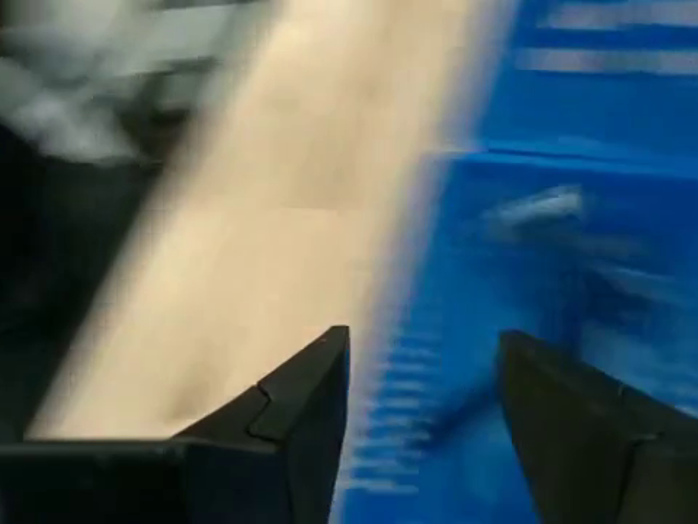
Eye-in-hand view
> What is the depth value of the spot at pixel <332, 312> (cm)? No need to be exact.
about 24 cm
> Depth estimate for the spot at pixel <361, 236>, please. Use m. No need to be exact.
about 0.26 m
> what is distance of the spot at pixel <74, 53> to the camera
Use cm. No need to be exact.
about 74 cm
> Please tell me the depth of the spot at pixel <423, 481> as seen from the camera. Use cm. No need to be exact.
about 18 cm
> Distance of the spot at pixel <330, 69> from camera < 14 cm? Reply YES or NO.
NO
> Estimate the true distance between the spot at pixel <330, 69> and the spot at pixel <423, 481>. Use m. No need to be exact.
about 0.27 m
